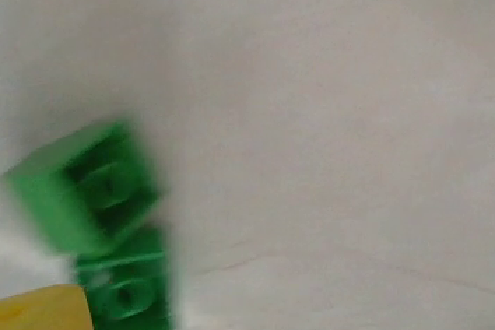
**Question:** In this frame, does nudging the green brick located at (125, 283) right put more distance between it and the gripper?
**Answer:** No

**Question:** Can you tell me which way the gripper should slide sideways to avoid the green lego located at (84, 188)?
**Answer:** Right

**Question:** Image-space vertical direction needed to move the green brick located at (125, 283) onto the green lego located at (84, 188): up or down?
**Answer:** Up

